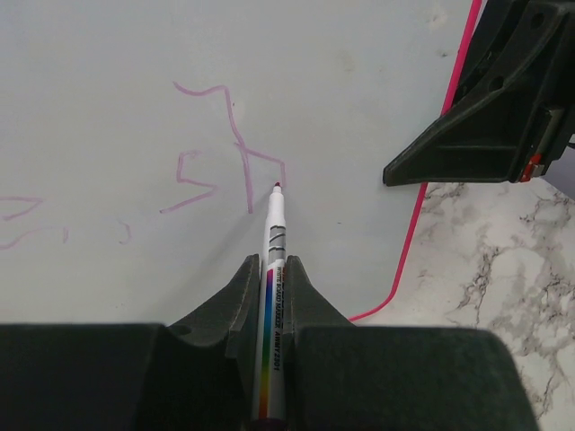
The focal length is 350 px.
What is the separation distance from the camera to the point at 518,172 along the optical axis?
22.0 cm

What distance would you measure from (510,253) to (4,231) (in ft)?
1.530

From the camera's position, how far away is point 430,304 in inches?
14.38

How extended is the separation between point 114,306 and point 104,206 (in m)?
0.076

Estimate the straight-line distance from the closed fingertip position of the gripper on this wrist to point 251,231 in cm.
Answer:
6.5

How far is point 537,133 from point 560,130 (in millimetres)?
12

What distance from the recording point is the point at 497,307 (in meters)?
0.376

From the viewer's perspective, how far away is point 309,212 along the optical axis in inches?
8.60

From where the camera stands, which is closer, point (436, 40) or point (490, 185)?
point (436, 40)

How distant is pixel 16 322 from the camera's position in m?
0.193

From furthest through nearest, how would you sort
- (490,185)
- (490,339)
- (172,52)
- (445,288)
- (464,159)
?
(490,185) > (445,288) > (464,159) > (172,52) > (490,339)

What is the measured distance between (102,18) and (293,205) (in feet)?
0.416

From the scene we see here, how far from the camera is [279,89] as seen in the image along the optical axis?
6.45 inches

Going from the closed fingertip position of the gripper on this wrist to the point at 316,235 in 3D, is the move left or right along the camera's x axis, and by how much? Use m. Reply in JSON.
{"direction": "right", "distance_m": 0.024}

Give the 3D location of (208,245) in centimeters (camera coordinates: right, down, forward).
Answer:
(-4.8, 1.5, 20.6)

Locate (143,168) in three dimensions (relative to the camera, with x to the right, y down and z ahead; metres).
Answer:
(-0.068, -0.024, 0.162)

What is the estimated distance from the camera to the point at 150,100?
0.476 ft

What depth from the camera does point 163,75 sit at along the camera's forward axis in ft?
0.464

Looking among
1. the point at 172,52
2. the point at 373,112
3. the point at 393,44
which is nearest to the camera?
the point at 172,52

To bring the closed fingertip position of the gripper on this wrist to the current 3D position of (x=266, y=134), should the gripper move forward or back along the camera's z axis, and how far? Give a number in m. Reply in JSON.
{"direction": "forward", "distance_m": 0.026}

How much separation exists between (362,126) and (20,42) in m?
0.153

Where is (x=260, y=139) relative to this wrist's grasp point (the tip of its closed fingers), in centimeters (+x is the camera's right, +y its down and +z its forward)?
(-0.8, -5.9, 2.7)

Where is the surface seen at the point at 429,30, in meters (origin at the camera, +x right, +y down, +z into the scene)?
(0.070, -0.095, 0.175)

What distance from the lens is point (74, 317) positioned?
8.11 inches

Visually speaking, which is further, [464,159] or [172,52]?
[464,159]

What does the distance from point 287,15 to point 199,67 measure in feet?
0.140
